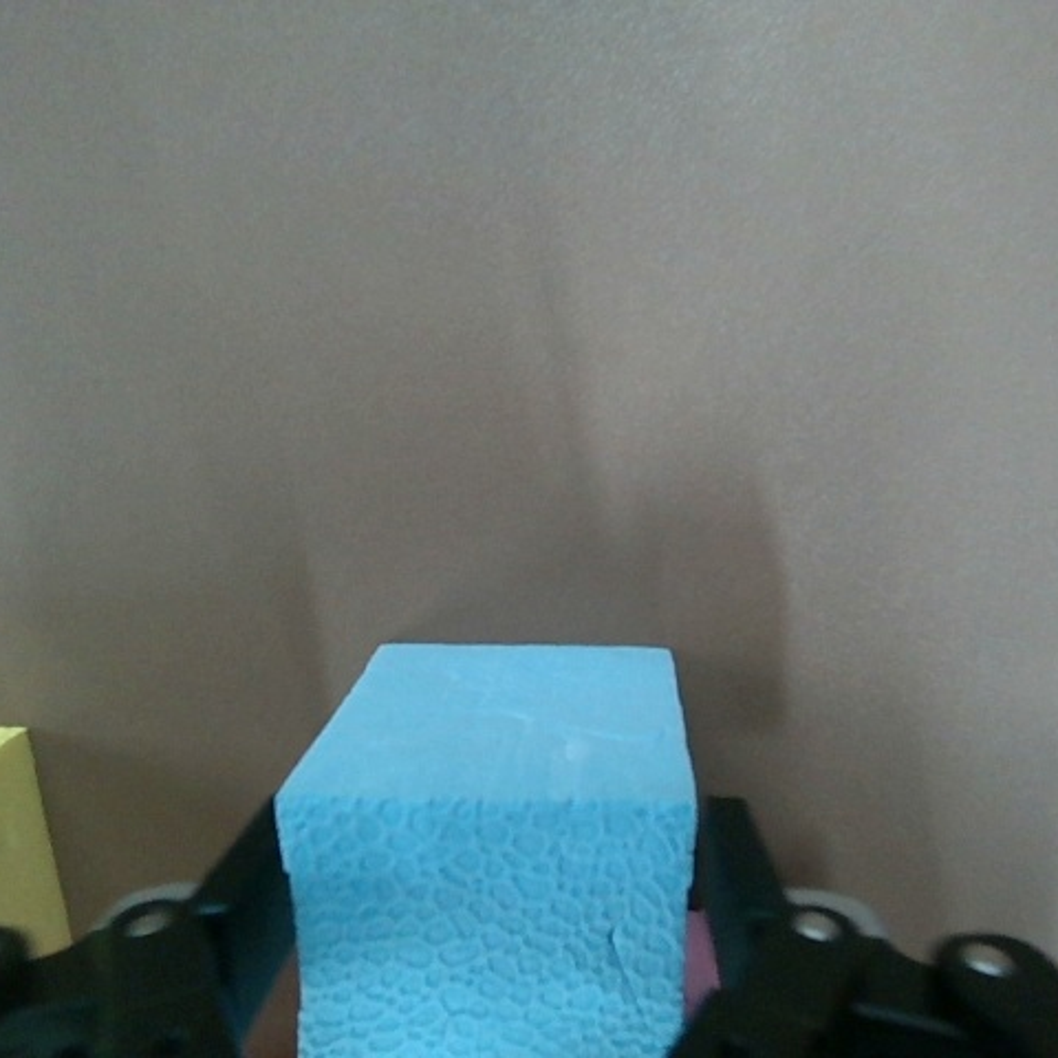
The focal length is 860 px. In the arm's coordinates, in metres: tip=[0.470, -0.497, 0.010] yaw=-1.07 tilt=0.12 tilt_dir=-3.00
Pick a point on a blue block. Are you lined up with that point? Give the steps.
Blue block: pixel (488, 860)
Where the gripper would land: (506, 861)
Offset right in the picture ≈ 0.003 m
Offset up in the picture ≈ 0.029 m
Picture right, in the arm's axes = (cos(yaw), sin(yaw)) = (cos(-1.07), sin(-1.07)) = (0.480, -0.877)
Picture up, in the arm's axes = (-sin(yaw), cos(yaw)) = (0.877, 0.480)
Move = offset right × picture right + offset up × picture up = 0.003 × (0.480, -0.877) + 0.029 × (0.877, 0.480) = (0.027, 0.011) m
Target = tip + move = (0.470, -0.497) + (0.027, 0.011) = (0.497, -0.486) m
Distance to move = √(0.027² + 0.011²) = 0.029 m
Lined up (within 0.02 m)? 0.029 ≥ 0.02, so no
